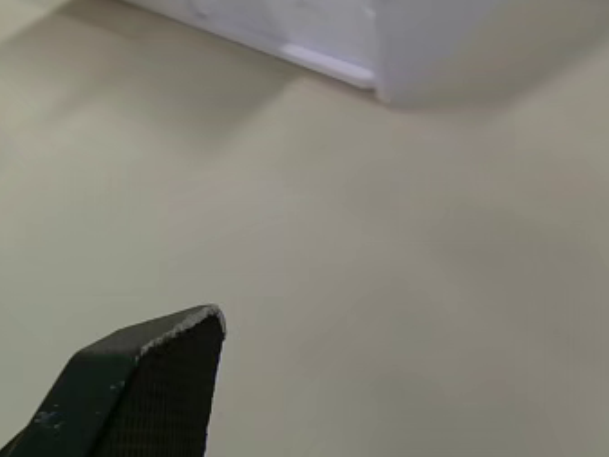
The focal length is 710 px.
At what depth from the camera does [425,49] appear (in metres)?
0.308

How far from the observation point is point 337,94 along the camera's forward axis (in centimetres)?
32.1

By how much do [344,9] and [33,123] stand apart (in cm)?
15.8

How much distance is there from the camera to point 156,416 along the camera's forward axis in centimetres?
7.7

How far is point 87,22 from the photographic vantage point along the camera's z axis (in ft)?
1.329

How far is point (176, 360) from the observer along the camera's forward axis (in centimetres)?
8.5

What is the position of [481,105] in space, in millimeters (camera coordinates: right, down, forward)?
(74, -52, 295)

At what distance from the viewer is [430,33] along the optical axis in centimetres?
30.6

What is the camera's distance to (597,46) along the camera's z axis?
306 mm

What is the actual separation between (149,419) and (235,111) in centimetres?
26.2

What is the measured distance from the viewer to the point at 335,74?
31.7 cm

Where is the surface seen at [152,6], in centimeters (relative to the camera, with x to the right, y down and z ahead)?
(-7.7, -11.4, 38.6)

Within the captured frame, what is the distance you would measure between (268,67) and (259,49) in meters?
0.013

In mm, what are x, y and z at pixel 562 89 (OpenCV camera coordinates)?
(109, -59, 291)

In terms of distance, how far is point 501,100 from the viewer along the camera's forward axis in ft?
0.965
